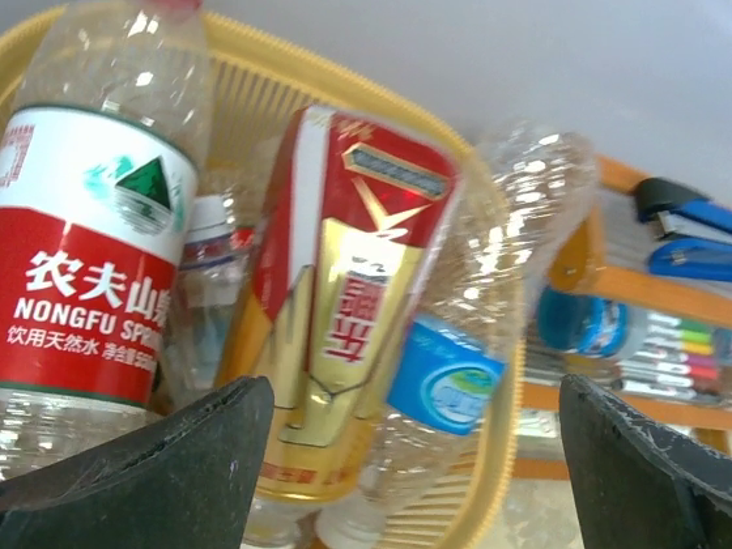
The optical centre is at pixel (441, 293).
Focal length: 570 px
Using the camera's axis convention (x forward, y right, z up), give the vector in millimetres that goes from the gripper's fingertips to the bottle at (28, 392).
Answer:
(9, -109, -4)
